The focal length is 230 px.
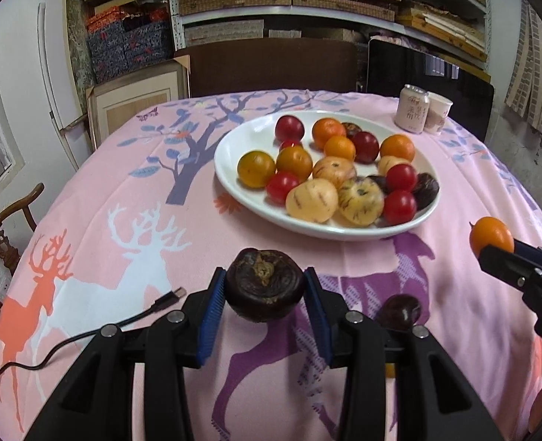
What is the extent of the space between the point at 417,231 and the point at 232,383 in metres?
0.209

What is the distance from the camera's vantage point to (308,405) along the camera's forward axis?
0.103 meters

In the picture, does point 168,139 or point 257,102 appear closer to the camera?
point 168,139

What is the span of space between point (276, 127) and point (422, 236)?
0.711 ft

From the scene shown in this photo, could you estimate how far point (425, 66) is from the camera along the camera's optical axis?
5.407 feet

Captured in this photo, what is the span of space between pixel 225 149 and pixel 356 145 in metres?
0.156

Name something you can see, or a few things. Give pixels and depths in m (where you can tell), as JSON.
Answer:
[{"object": "black USB cable", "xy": [145, 315]}, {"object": "wooden chair", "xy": [3, 229]}, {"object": "dark plum", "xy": [399, 309], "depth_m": 0.124}, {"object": "dark brown wrinkled fruit", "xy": [263, 279], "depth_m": 0.107}]

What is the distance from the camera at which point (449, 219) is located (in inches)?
8.08

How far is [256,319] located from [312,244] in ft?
0.320

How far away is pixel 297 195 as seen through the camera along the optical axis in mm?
168

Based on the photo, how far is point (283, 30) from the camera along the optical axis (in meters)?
0.851

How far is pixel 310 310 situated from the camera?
10.0 centimetres

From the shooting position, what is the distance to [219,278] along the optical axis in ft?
0.350

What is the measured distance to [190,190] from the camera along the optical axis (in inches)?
9.49

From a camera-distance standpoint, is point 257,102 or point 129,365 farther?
point 257,102

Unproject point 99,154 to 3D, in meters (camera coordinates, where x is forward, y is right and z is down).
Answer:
(0.311, -0.306, -0.118)

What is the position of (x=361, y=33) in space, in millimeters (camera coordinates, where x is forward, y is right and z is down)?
(858, 503, -1010)

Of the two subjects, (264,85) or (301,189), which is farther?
(264,85)
